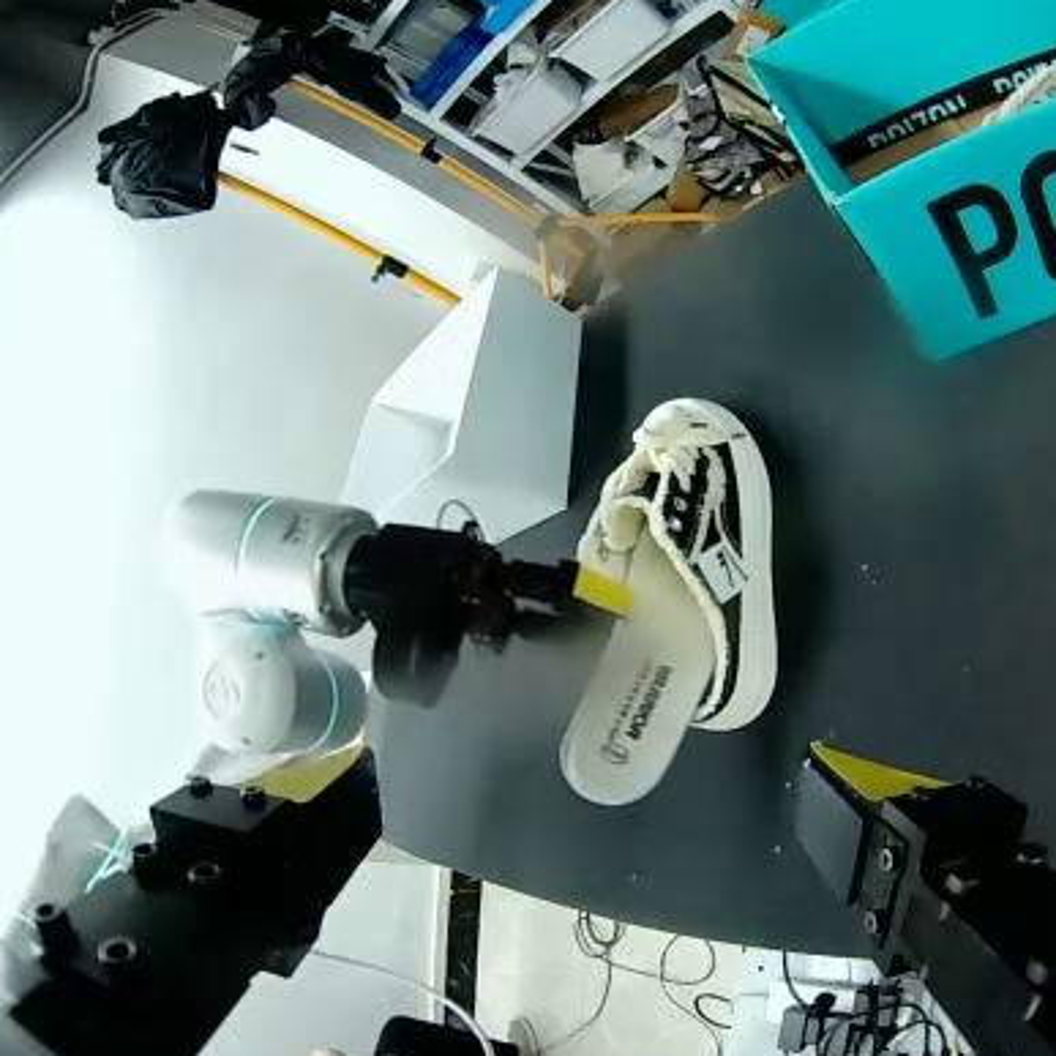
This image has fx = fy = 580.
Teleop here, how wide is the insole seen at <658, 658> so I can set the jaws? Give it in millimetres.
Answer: 63 millimetres
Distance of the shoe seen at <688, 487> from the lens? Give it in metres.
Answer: 0.372 metres
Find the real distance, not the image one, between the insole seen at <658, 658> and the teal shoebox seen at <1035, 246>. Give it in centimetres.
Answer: 34.0 centimetres
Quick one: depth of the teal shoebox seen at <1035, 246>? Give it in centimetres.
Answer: 22.0 centimetres
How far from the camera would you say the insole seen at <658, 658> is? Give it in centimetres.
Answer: 33.1 centimetres
